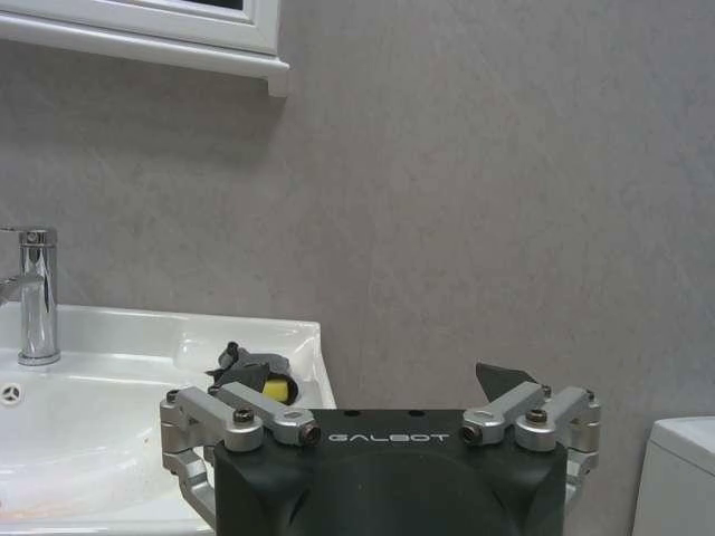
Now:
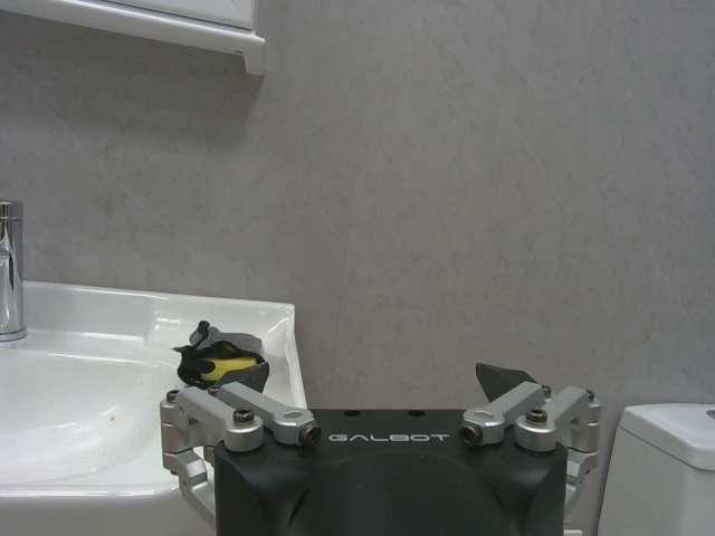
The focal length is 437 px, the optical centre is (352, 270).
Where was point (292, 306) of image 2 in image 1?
[317, 325]
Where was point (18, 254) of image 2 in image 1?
[52, 279]
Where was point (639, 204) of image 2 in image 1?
[664, 214]
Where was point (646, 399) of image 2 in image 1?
[676, 412]
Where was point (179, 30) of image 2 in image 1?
[206, 59]
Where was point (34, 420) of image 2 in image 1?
[70, 444]
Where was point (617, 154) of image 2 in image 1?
[640, 164]
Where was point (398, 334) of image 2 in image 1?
[423, 350]
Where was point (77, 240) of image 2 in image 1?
[107, 264]
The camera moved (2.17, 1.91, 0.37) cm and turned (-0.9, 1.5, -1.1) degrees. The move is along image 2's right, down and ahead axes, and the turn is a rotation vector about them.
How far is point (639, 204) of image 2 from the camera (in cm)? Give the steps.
In image 1: (664, 214)
Lens distortion: small
Without the rotation = (664, 214) rotated by (0.9, -1.5, 1.1) degrees = (649, 214)
Disparity in x = 649 - 639 = 10 px
Pixels from centre = 649 - 352 = 297 px
Depth = (focal length * move right - pixels from centre * move ahead) / disparity = (437 * 2.17 - 297 * 0.37) / 10 = (948.29 - 109.89) / 10 = 838.4 / 10 = 83.8 cm
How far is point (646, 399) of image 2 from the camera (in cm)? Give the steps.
In image 1: (676, 412)
Lens distortion: small
Without the rotation = (676, 412) rotated by (0.9, -1.5, 1.1) degrees = (654, 408)
Disparity in y = 408 - 399 = 9 px, too small to triangulate
Estimated depth: about 90.4 cm
